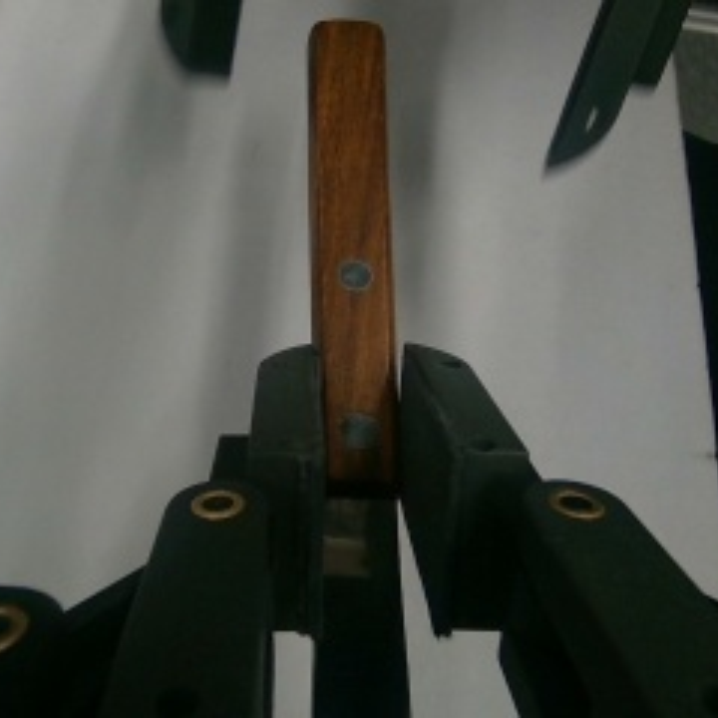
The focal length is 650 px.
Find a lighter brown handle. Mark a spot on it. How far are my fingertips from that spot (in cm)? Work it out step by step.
Where the fingertips would meet: at (354, 402), depth ~ 11.4 cm
Lighter brown handle: at (354, 315), depth ~ 9.5 cm
Ahead = object depth - fingertip depth = 9.5 - 11.4 = -1.9 cm
Right of the fingertips ~ -0.2 cm
Down from the fingertips ~ -1.4 cm
Straight-line distance = sqrt(ahead**2 + right**2 + down**2) = sqrt((-1.9)**2 + (-0.2)**2 + (-1.4)**2) = 2.4 cm
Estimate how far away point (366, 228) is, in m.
0.100
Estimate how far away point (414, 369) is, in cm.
8.8
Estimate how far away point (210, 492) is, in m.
0.068
